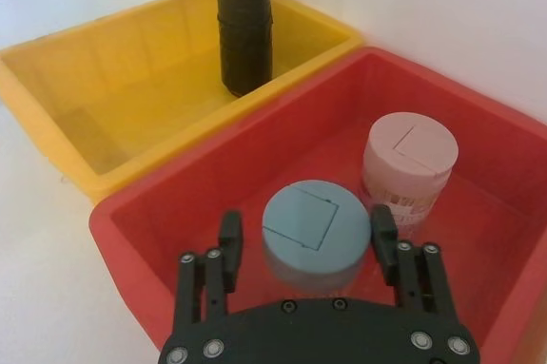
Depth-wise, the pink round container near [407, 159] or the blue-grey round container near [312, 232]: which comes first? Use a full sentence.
When the pink round container near [407, 159] and the blue-grey round container near [312, 232] are compared by distance to the camera, the closer is the blue-grey round container.

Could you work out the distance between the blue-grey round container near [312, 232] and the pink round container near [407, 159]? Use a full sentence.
distance from the blue-grey round container near [312, 232] to the pink round container near [407, 159] is roughly 70 millimeters

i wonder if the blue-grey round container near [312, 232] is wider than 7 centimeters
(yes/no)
no

